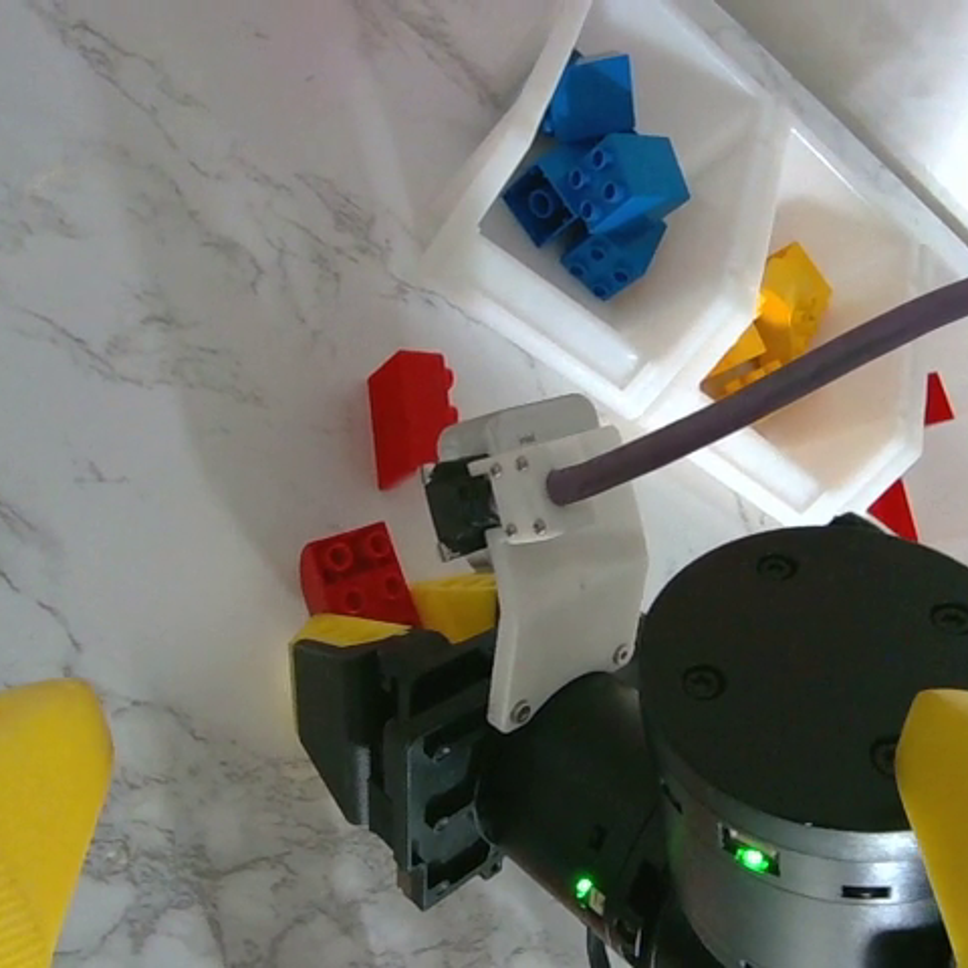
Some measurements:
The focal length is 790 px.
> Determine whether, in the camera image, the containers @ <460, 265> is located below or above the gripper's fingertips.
above
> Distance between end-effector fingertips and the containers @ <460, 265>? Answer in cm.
about 25.1 centimeters
